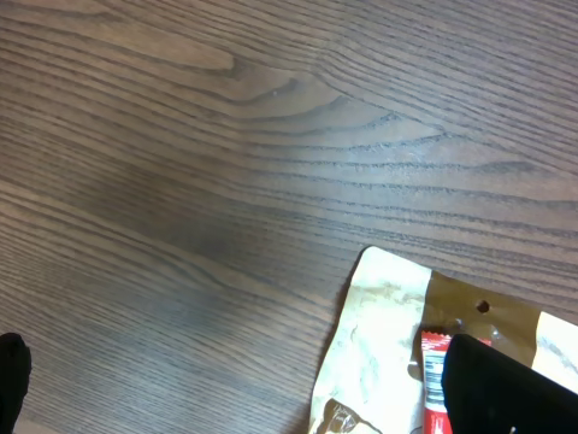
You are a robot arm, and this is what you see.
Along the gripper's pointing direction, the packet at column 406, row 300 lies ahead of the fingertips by 5 in.
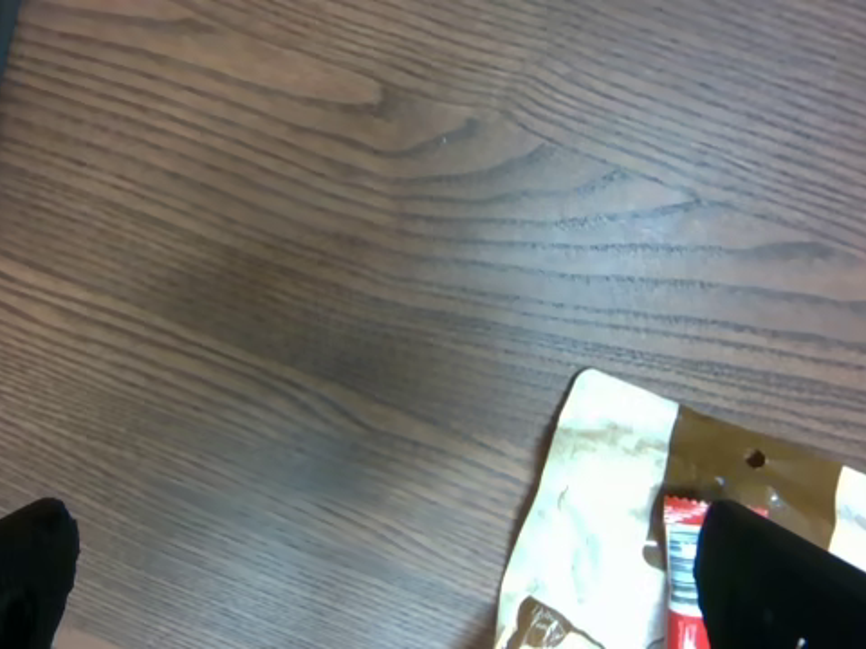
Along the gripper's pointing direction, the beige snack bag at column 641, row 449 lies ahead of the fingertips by 5 in.
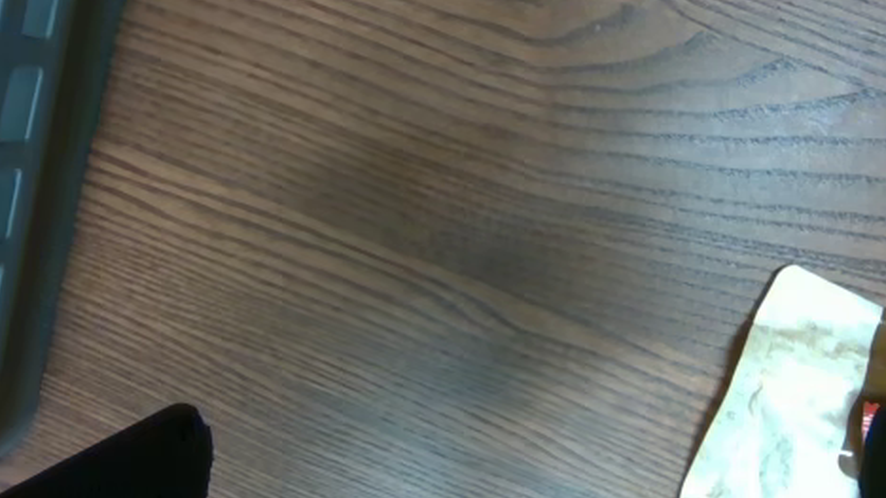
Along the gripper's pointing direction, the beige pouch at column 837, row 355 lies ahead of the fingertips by 5 in.
